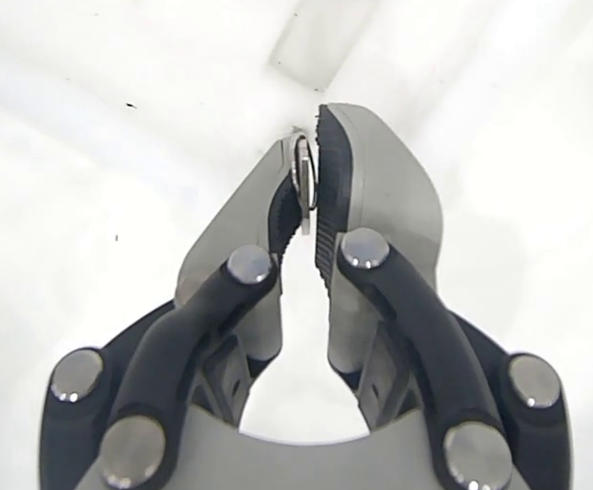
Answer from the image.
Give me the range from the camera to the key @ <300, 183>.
11.6cm from the camera.
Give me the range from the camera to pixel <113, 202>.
22.3cm from the camera.
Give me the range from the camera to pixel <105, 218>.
22.9cm from the camera.
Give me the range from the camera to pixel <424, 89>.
15.1cm from the camera.
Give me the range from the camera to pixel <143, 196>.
21.9cm from the camera.
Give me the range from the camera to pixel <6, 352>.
28.4cm from the camera.
